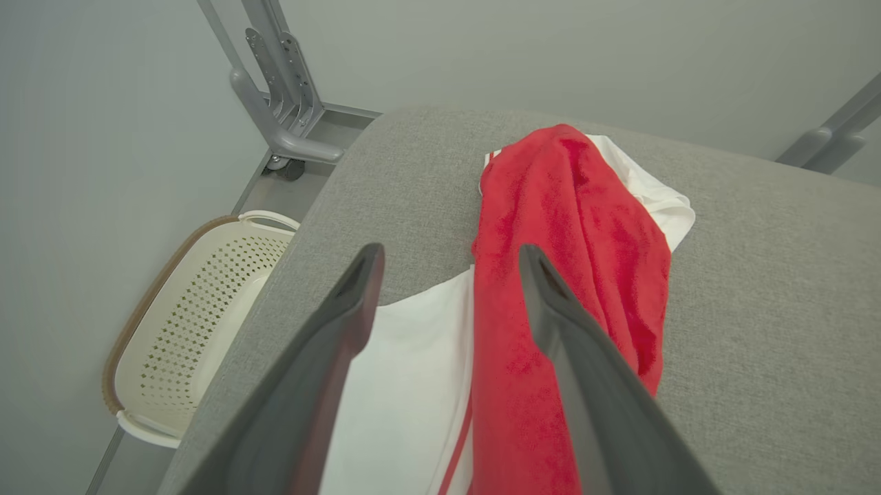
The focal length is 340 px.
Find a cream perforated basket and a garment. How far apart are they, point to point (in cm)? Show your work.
Cream perforated basket: pixel (200, 303), depth ≈ 54.2 cm
Garment: pixel (571, 261), depth ≈ 20.1 cm
Gap in the image plane ≈ 47.9 cm
Depth gap = 54.2 - 20.1 = 34.1 cm
Total distance = sqrt(gap in the image plane^2 + depth gap^2) = sqrt(47.9^2 + 34.1^2) = 58.8 cm
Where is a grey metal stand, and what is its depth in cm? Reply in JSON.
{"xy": [275, 90], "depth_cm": 74.8}
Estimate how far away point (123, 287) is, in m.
0.428
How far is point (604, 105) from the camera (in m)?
0.602
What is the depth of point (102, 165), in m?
0.383
